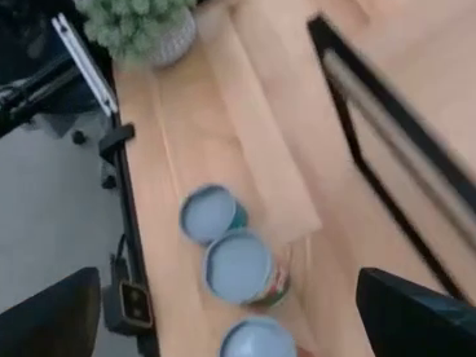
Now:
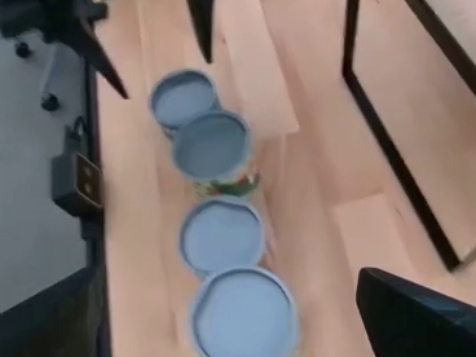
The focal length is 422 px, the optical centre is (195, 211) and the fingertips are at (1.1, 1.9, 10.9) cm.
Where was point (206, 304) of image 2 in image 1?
out of view
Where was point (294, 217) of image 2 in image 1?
[328, 318]
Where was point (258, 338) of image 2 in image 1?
out of view
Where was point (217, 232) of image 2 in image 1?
[252, 353]
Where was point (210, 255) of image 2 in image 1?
out of view
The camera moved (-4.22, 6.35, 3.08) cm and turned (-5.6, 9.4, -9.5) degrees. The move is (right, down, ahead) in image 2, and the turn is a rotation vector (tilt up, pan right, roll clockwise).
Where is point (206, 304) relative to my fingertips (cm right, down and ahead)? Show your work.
Same point in image 1: out of view, so can't triangulate
Depth by eye ≈ 25.7 cm
Right of the camera = (x - centre x) · depth / focal length = (206 - 195) · 25.7 / 422 = 0.7 cm
Down from the camera = (y - centre y) · depth / focal length = (304 - 211) · 25.7 / 422 = 5.7 cm
From the fingertips = (right, down, depth) - fingertips = (0.7, 5.7, 25.7) - (1.1, 1.9, 10.9) = (-0.4, 3.8, 14.8) cm
Is that point where the fingertips would close? no
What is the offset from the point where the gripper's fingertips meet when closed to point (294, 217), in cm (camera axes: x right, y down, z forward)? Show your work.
Same point in image 1: (328, 318)
Lens distortion: small
With the camera's turn undone = (328, 318) rotated by (5.6, -9.4, 9.5) degrees = (238, 286)
Parallax in y = 286 - 217 = 69 px
Pixels from centre = 286 - 211 = 75 px
Depth = (focal length · move down - pixels from centre · move ahead) / parallax = (422 · 6.35 - 75 · 3.08) / 69 = (2679.7 - 231) / 69 = 2448.7 / 69 = 35.5 cm
Right of the camera = (x - centre x) · depth / focal length = (294 - 195) · 35.5 / 422 = 8.3 cm
Down from the camera = (y - centre y) · depth / focal length = (217 - 211) · 35.5 / 422 = 0.5 cm
From the fingertips = (right, down, depth) - fingertips = (8.3, 0.5, 35.5) - (1.1, 1.9, 10.9) = (7.2, -1.4, 24.6) cm
Is that point where the fingertips would close? no
